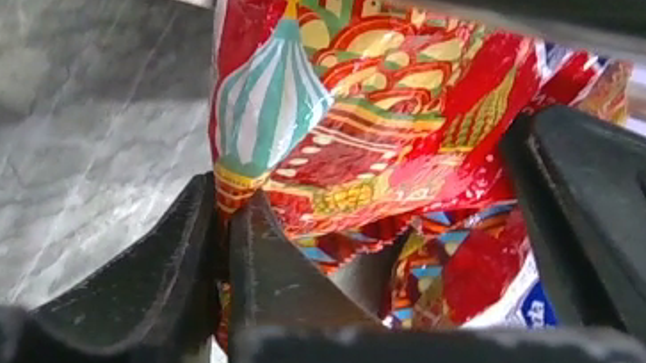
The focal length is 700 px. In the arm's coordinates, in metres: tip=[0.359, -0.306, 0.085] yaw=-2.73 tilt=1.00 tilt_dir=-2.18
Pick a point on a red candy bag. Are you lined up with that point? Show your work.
Red candy bag: at (365, 109)
Going straight down, the gripper lands at: (29, 109)
Offset right in the picture ≈ 0.020 m
Offset up in the picture ≈ 0.019 m
Picture right, in the arm's axes = (cos(yaw), sin(yaw)) = (cos(-2.73), sin(-2.73)) = (-0.916, -0.400)
Picture up, in the arm's axes = (-sin(yaw), cos(yaw)) = (0.400, -0.916)
Move = offset right × picture right + offset up × picture up = 0.020 × (-0.916, -0.400) + 0.019 × (0.400, -0.916) = (-0.011, -0.025) m
Target = tip + move = (0.359, -0.306) + (-0.011, -0.025) = (0.348, -0.331) m
Distance to move = √((-0.011)² + (-0.025)²) = 0.027 m
Lined up (within 0.02 m)? 0.027 ≥ 0.02, so no
